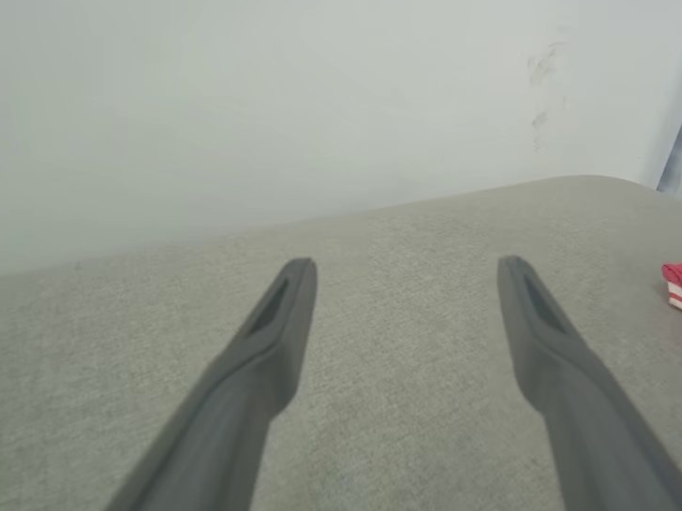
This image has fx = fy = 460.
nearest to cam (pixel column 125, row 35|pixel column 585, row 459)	Pixel column 585, row 459
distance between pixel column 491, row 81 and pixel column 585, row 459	0.697 m
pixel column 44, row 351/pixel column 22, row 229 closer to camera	Pixel column 44, row 351
